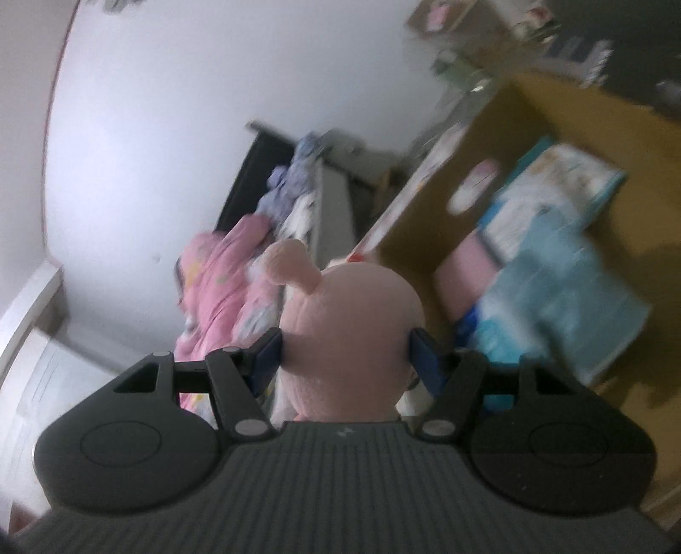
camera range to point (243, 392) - 0.070 metres
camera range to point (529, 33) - 0.865 metres
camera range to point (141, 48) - 1.304 metres
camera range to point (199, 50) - 1.380 metres
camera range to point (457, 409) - 0.063 metres
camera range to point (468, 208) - 0.382 metres
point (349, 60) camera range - 1.479 metres
